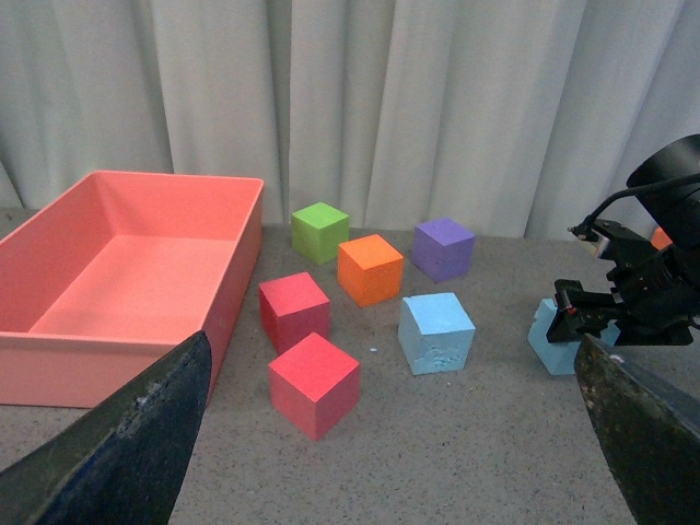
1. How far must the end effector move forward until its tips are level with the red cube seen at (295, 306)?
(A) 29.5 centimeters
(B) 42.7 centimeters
(A)
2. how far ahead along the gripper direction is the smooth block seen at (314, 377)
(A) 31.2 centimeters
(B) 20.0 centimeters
(B)
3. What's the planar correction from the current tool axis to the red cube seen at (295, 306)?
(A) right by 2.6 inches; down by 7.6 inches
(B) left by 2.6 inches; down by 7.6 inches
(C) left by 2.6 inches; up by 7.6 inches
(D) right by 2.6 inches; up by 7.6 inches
(B)
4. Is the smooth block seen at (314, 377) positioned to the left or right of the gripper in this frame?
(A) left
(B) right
(A)
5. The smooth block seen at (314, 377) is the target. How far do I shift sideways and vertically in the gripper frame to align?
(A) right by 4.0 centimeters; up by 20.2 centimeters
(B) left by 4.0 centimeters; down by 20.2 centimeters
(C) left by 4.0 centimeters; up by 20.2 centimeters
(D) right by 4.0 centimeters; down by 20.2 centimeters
(B)
